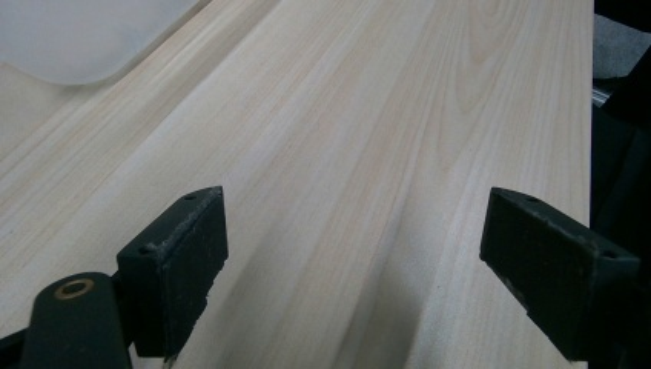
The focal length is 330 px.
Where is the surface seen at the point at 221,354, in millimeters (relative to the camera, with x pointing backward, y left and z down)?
(-106, 33, 54)

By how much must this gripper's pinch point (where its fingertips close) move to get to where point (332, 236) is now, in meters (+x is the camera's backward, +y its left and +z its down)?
(-0.016, 0.007, 0.012)

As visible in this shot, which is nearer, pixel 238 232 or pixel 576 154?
pixel 238 232

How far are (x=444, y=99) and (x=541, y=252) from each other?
117mm

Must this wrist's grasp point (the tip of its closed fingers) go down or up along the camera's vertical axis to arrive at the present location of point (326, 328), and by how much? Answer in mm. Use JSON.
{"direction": "down", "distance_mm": 41}

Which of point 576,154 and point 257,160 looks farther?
point 576,154

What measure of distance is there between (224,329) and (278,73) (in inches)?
4.64

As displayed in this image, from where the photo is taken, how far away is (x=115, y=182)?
127 millimetres

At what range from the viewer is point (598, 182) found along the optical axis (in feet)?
0.801

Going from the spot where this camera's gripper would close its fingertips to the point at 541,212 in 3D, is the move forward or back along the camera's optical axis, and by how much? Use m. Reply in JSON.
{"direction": "back", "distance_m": 0.037}

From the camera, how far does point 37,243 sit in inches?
4.44

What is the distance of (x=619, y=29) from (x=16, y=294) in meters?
1.918

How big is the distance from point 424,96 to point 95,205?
15.5cm

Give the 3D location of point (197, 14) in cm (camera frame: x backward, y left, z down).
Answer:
(-17.7, 6.9, -9.1)

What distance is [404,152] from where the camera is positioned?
0.154 metres

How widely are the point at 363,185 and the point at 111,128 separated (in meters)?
0.108

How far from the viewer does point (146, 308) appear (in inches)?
2.50

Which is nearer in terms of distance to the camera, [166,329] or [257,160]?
[166,329]

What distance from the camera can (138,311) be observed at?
6.4 cm

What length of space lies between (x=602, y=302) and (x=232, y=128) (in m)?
0.134

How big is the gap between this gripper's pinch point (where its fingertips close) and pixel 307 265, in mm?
29

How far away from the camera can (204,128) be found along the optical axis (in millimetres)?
144

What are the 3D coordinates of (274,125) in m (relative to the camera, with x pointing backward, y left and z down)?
(-0.150, 0.023, -0.027)

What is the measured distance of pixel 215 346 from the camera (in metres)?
0.106

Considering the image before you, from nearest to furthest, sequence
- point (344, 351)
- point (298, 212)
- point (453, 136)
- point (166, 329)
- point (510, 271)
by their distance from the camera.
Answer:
point (166, 329) → point (510, 271) → point (344, 351) → point (298, 212) → point (453, 136)

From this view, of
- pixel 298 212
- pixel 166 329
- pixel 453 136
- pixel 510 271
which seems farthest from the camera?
pixel 453 136

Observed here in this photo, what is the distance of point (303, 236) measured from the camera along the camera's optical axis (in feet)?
0.420
